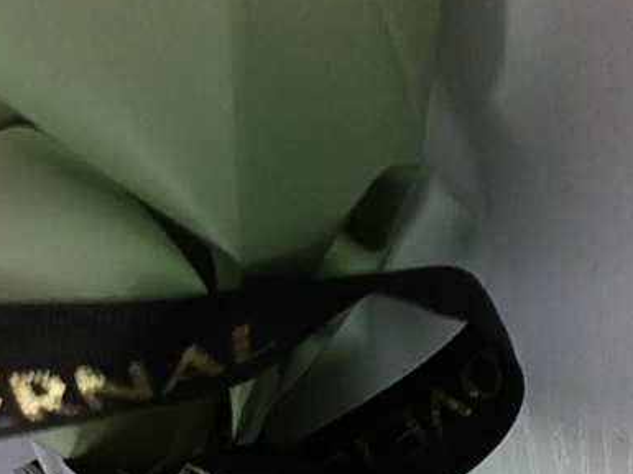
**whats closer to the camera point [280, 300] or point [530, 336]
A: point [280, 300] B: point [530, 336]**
A

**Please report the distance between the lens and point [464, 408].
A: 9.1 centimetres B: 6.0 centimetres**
A

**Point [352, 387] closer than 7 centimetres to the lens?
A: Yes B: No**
B

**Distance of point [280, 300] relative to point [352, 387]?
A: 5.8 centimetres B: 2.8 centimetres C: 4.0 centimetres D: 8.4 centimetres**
D

